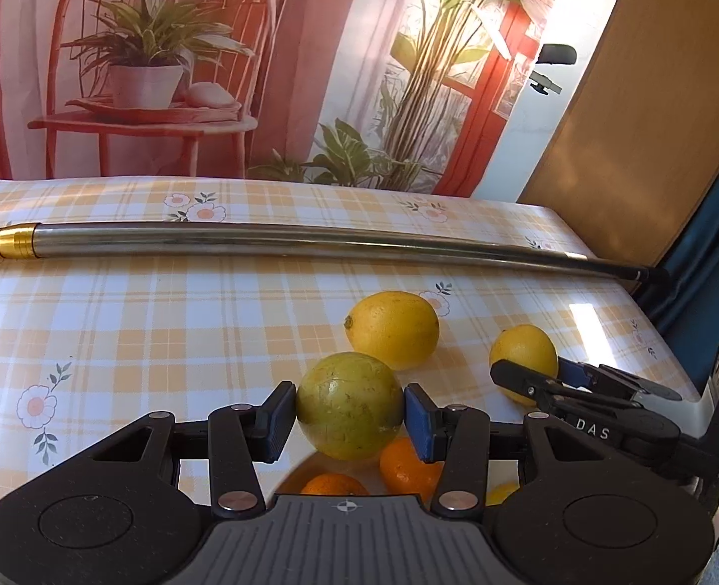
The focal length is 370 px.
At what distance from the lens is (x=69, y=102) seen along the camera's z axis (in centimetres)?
46.1

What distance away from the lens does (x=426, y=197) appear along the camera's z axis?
498 mm

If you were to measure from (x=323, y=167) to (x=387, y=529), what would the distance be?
734 mm

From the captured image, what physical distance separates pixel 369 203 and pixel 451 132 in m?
0.390

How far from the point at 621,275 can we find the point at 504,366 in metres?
0.412

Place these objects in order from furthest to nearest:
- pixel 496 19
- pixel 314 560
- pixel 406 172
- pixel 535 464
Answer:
pixel 406 172
pixel 496 19
pixel 535 464
pixel 314 560

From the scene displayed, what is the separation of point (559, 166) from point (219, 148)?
639mm

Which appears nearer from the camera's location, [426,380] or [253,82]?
[426,380]

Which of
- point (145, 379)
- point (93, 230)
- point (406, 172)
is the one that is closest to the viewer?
point (145, 379)

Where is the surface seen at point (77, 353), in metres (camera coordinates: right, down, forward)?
(-0.186, 0.039, 0.194)

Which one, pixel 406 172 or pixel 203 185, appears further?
pixel 406 172

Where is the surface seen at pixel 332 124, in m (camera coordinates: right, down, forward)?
(-0.050, -0.318, 0.657)

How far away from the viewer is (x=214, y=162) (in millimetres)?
650

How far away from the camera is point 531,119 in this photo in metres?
0.959

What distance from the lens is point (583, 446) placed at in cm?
7.4

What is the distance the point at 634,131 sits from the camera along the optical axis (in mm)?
485

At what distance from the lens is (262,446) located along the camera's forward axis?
96mm

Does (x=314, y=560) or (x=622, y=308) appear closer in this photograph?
(x=314, y=560)

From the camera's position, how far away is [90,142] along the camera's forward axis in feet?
1.750

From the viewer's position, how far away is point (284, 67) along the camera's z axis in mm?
557

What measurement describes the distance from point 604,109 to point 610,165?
105 mm

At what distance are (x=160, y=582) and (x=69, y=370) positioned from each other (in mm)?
217

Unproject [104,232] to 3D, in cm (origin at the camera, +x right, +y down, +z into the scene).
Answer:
(-20.0, -4.9, 24.4)
